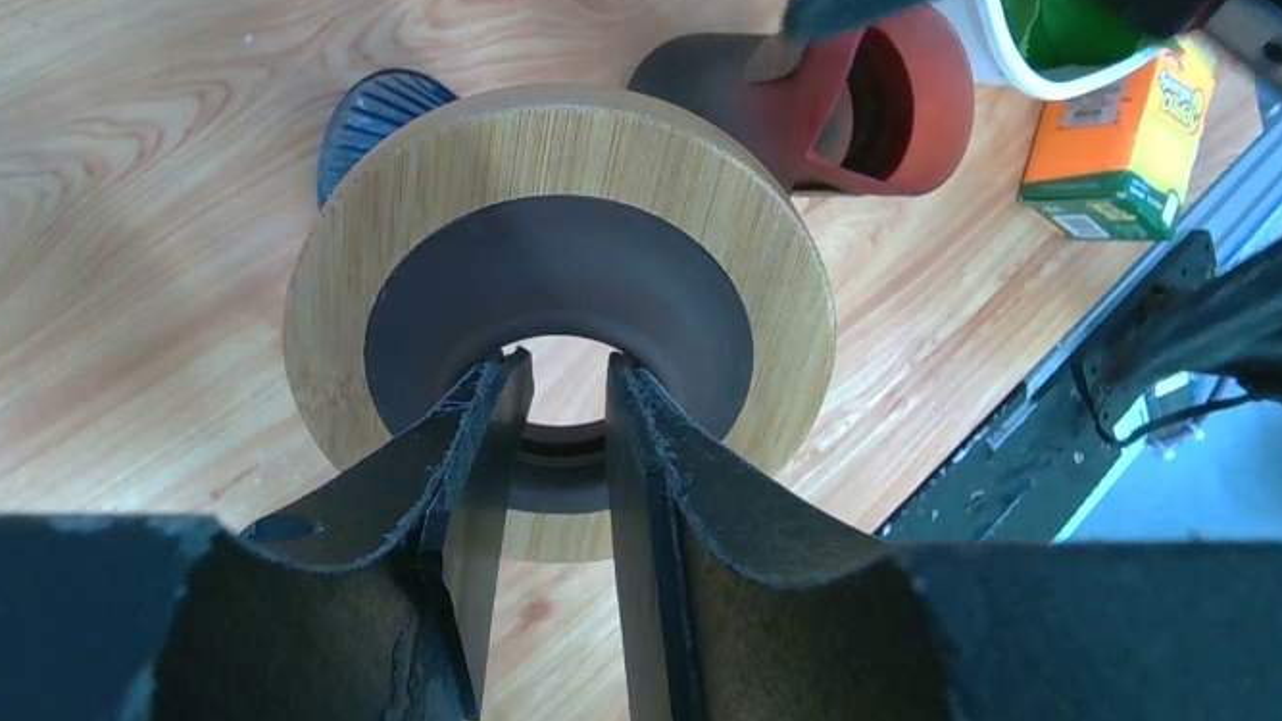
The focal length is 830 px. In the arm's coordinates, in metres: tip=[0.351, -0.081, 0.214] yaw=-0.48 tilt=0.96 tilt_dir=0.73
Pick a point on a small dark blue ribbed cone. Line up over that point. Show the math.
Small dark blue ribbed cone: pixel (396, 95)
Spot straight below the gripper: (317, 304)
Gap right in the picture ≈ 0.017 m
Gap up in the picture ≈ 0.078 m
Picture right, in the arm's axes = (cos(yaw), sin(yaw)) = (cos(-0.48), sin(-0.48)) = (0.887, -0.462)
Picture up, in the arm's axes = (-sin(yaw), cos(yaw)) = (0.462, 0.887)
Move = gap right × picture right + gap up × picture up = 0.017 × (0.887, -0.462) + 0.078 × (0.462, 0.887) = (0.051, 0.061) m
Target = tip + move = (0.351, -0.081) + (0.051, 0.061) = (0.402, -0.020) m
Distance to move = √(0.051² + 0.061²) = 0.080 m
Already lined up (within 0.02 m)? 0.080 ≥ 0.02, so no
